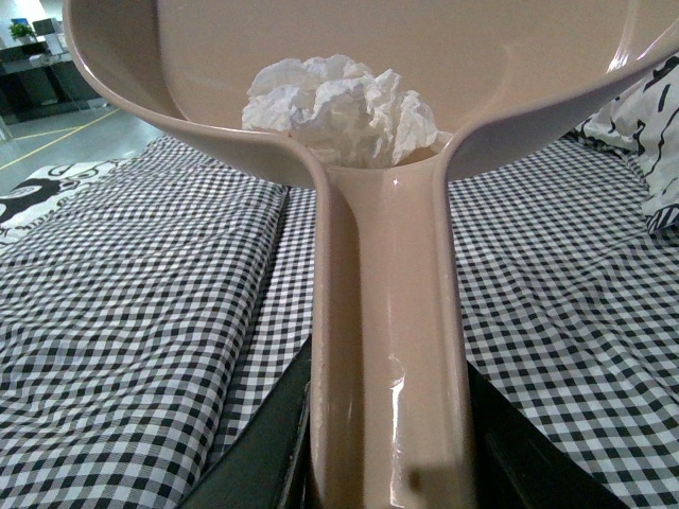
Measure how far the spot at pixel column 181, row 358 and the beige-pink plastic dustpan at column 388, row 319 are from each other. Roughly is fine.
=> Close to 0.46 m.
What's the 3D distance the spot at pixel column 666, row 334 to the spot at pixel column 276, row 154? Roughly is fine.
=> My estimate is 0.57 m.
Please tell me the depth of the spot at pixel column 70, row 332 as seen from the camera. Roughly is fine.
=> That's 0.54 m.
